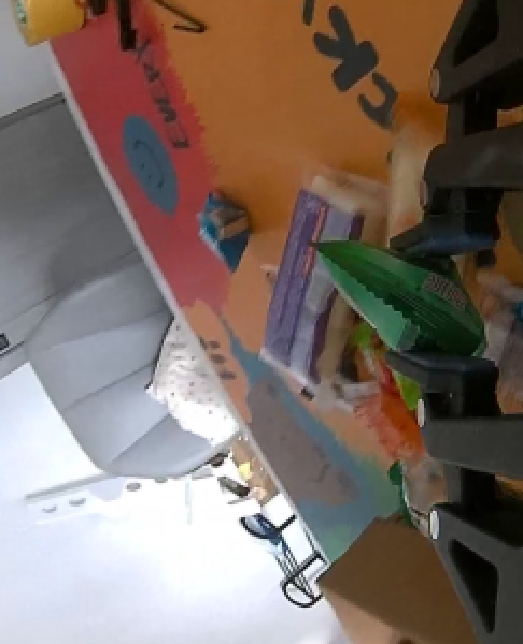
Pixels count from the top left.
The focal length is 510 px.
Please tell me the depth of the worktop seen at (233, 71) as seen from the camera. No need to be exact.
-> 0.3 metres.
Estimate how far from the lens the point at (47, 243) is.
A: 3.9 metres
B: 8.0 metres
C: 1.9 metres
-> C
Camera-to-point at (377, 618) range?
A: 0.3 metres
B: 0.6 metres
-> A
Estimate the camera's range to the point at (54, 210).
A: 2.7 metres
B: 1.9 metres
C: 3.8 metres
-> B
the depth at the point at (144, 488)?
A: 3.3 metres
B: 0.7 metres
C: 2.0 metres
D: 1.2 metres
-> C
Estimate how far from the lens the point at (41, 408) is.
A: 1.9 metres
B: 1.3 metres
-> A
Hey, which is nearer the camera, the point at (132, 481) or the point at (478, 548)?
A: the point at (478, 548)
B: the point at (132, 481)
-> A
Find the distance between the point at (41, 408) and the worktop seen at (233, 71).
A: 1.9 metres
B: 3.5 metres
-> A
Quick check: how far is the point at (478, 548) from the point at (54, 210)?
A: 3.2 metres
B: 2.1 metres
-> B
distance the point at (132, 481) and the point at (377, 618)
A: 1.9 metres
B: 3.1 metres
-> A
